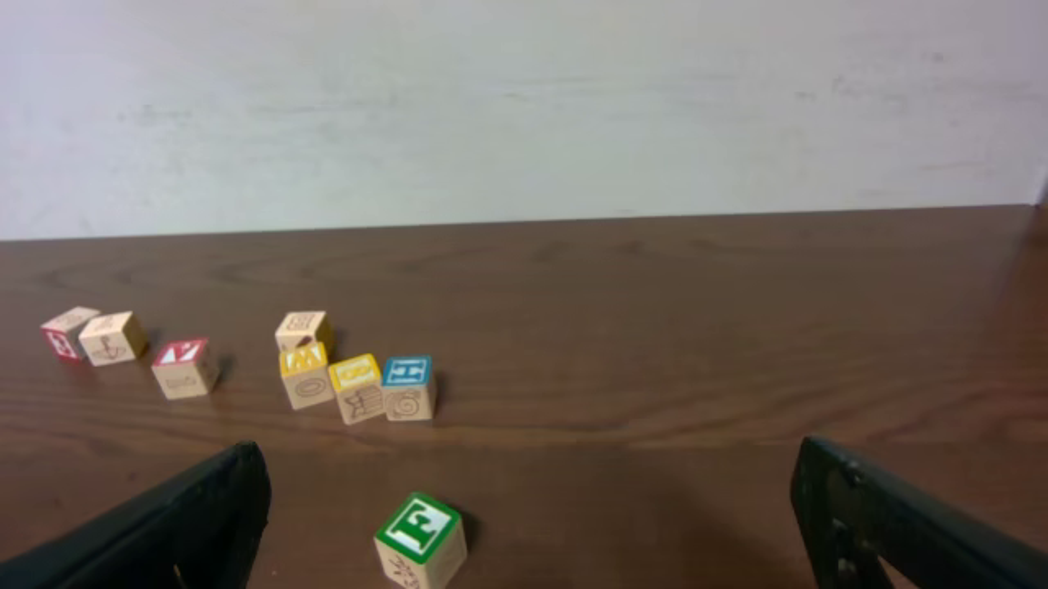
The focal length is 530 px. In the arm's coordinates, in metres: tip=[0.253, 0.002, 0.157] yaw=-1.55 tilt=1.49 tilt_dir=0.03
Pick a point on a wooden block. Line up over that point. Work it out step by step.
Wooden block: pixel (354, 373)
Spot straight below the gripper: below the picture
Error right in the picture ≈ -0.117 m
Error up in the picture ≈ 0.206 m
Picture right, in the arm's axes = (cos(yaw), sin(yaw)) = (cos(-1.55), sin(-1.55)) = (0.021, -1.000)
Picture up, in the arm's axes = (-sin(yaw), cos(yaw)) = (1.000, 0.021)
Move = error right × picture right + error up × picture up = -0.117 × (0.021, -1.000) + 0.206 × (1.000, 0.021) = (0.204, 0.121) m
New position = tip + move = (0.253, 0.002) + (0.204, 0.121) = (0.457, 0.123) m
Distance to move = √(0.204² + 0.121²) = 0.237 m
Lined up to begin with (within 0.02 m)? 0.237 ≥ 0.02, so no
